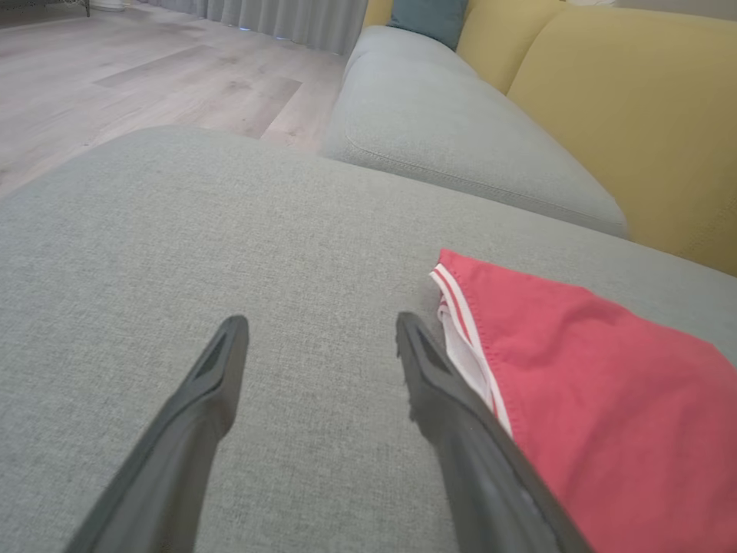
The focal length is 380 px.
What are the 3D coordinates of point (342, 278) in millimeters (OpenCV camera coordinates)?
(-19, 1, 259)

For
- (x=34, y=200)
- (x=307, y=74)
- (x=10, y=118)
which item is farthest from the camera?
(x=307, y=74)

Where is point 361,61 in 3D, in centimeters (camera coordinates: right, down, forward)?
(-2.5, -73.8, 131.4)

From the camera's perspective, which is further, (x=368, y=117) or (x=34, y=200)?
(x=368, y=117)

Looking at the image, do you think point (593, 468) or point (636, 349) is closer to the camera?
point (593, 468)

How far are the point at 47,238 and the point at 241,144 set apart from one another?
0.243m

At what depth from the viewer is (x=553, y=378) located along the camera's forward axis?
0.209 metres

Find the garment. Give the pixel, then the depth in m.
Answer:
(627, 400), 0.203 m

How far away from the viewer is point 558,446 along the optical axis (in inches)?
7.14

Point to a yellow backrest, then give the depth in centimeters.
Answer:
(674, 124), 73.9 centimeters

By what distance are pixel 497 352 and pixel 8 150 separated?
1.310 meters

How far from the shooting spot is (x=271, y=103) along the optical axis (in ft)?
5.833

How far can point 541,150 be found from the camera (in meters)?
0.797

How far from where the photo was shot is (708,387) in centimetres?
21.9

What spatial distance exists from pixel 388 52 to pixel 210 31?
2181 millimetres

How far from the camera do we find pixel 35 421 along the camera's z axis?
13.9 cm

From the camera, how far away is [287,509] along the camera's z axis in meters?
0.150

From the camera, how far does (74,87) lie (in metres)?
1.322

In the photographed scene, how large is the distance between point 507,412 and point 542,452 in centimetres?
2.2
